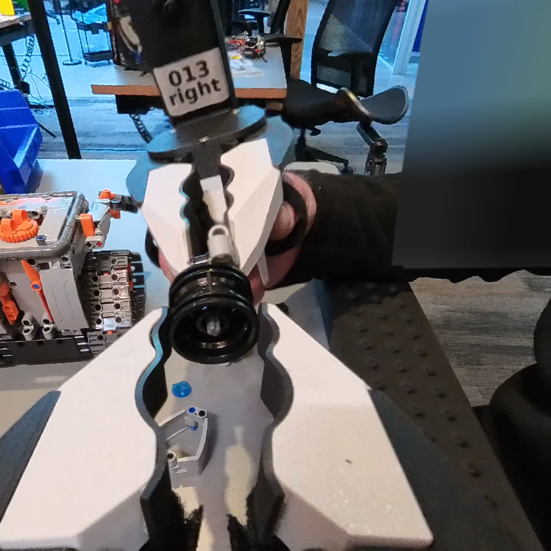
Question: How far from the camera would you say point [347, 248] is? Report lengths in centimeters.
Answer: 39 cm.

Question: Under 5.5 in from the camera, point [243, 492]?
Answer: Nope.

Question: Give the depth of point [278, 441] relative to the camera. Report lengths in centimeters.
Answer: 8 cm.

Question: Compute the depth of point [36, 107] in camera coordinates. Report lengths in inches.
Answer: 135 in.

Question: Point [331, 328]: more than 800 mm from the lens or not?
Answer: Nope.

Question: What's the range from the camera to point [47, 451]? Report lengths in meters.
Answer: 0.07 m.

